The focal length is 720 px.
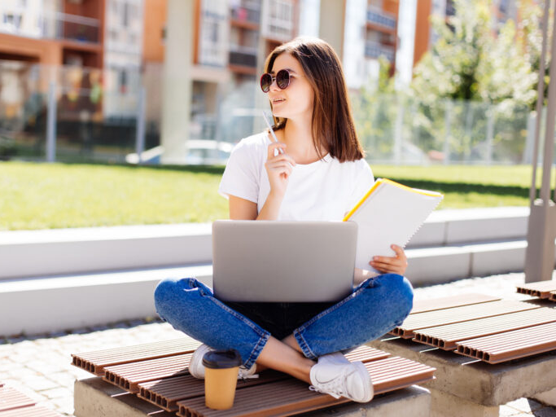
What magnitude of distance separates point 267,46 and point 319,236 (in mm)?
40490

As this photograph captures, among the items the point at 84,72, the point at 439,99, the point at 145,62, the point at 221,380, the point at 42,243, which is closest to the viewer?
the point at 221,380

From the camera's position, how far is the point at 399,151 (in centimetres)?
2059

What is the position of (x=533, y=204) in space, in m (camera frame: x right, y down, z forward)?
(2.06, -0.03, 5.82)

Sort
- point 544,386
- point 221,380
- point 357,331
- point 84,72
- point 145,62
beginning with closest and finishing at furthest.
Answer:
point 221,380, point 357,331, point 544,386, point 84,72, point 145,62

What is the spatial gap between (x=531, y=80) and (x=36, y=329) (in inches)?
690

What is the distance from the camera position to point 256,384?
2.54m

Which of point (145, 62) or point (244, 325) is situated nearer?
point (244, 325)

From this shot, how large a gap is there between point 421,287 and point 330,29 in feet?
31.2

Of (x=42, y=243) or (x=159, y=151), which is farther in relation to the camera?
(x=159, y=151)

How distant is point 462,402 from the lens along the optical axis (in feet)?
9.77

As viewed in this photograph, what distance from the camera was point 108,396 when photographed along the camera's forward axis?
2.59 metres

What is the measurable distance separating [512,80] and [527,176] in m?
9.93

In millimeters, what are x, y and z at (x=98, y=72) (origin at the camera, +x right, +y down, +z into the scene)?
(-3959, -3001, 15947)

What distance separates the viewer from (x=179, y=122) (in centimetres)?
1714

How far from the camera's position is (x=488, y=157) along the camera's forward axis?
22.2 meters

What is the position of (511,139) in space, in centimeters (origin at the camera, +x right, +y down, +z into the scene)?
(725, -213, 2239)

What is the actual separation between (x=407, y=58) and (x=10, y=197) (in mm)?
42880

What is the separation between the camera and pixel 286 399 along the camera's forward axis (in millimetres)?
2375

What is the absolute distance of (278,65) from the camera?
9.81 ft

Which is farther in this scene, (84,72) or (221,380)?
(84,72)

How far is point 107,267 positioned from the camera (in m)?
5.36

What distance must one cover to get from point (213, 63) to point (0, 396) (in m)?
36.6
